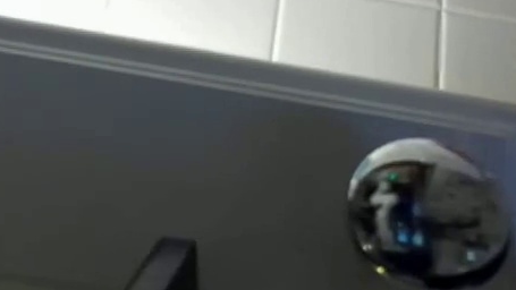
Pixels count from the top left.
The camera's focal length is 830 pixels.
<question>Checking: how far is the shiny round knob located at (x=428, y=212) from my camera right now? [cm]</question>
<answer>The shiny round knob located at (x=428, y=212) sits about 16.3 cm away.</answer>
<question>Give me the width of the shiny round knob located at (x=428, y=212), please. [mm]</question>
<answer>About 33 mm.</answer>
